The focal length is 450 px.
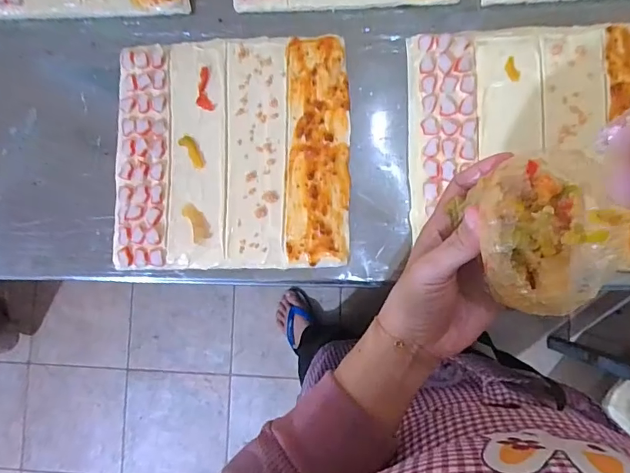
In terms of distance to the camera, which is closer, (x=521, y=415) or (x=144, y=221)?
(x=521, y=415)

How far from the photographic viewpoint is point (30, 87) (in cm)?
52.8

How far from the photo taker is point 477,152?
0.465m

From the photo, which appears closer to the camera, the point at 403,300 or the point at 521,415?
the point at 403,300

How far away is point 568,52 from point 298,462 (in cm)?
46.2

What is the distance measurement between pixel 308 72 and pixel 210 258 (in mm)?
226

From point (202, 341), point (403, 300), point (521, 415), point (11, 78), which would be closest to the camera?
point (403, 300)

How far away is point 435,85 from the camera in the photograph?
0.471m

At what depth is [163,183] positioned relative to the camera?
49.0 centimetres

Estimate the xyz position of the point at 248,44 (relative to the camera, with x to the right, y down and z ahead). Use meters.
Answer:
(-0.074, -0.213, 0.502)

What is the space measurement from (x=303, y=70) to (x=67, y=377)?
129.2cm

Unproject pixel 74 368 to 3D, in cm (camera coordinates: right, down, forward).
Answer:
(-71.5, 39.2, 134.2)

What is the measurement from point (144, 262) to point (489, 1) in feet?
1.545

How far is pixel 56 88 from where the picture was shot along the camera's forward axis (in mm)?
529

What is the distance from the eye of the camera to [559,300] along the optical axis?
24.2cm

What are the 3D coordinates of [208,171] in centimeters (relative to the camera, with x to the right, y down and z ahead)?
(-11.5, -7.0, 49.1)

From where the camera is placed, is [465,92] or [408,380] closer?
[408,380]

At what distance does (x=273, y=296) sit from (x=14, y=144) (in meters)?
0.842

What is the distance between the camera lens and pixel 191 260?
0.482 meters

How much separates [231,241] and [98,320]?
1.027 meters

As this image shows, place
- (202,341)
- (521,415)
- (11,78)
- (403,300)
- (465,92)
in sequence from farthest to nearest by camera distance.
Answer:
(202,341), (11,78), (465,92), (521,415), (403,300)

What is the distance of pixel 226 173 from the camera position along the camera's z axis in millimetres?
488

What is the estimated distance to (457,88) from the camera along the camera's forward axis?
0.469 metres
